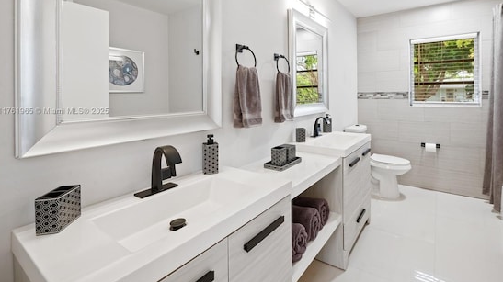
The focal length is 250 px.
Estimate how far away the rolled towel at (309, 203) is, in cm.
173.1
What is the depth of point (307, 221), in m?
1.56
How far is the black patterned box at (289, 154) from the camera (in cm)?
163.3
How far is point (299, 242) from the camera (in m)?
1.41
